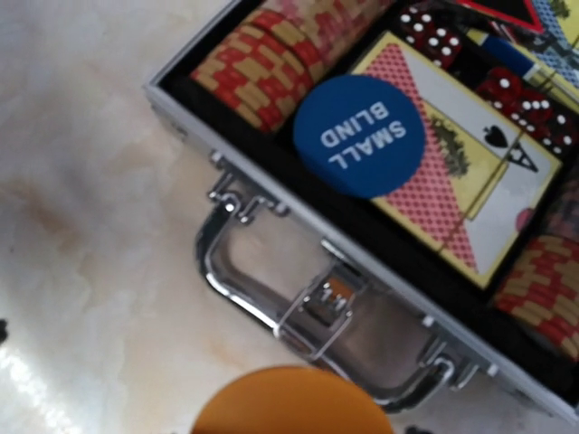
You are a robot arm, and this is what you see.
<question>Nearer to camera: point (322, 195), or point (187, 287)?
(A) point (322, 195) (B) point (187, 287)</question>
<answer>A</answer>
<question>Distance of point (132, 251) from the lens?
(A) 5 inches (B) 7 inches</question>
<answer>B</answer>
<question>Let me check the distance from point (213, 364) to point (393, 107).
(A) 2 inches (B) 5 inches (C) 3 inches (D) 8 inches</question>
<answer>B</answer>
<question>From this vantage point, how far off is point (57, 105)?
(A) 8 inches (B) 17 inches</question>
<answer>A</answer>
<question>At what distance from the camera does point (391, 413) appear?
(A) 4 inches (B) 6 inches</question>
<answer>B</answer>
<question>In the actual world, point (132, 251) is how far from point (57, 105)? A rough figure will do.</question>
<answer>3 inches</answer>
